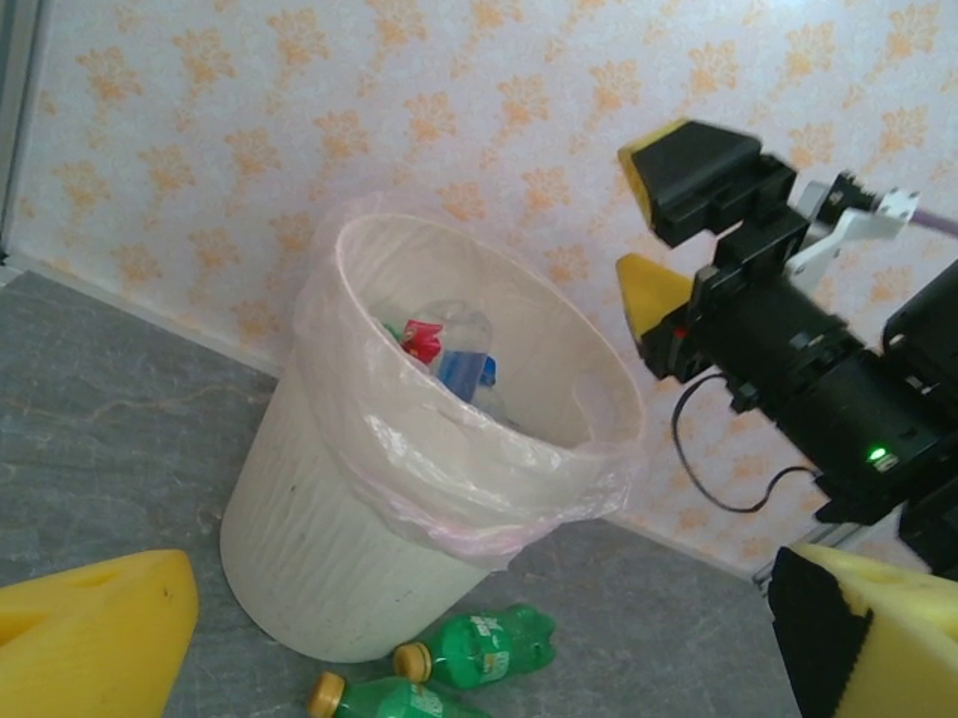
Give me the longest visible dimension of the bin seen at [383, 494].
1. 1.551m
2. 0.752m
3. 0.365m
3
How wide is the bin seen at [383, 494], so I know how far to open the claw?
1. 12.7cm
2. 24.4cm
2
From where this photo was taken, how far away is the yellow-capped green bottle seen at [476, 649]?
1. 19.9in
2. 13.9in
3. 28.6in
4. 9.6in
1
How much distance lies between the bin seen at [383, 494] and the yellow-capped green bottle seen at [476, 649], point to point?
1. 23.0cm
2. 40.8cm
1
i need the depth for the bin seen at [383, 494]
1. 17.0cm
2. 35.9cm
2
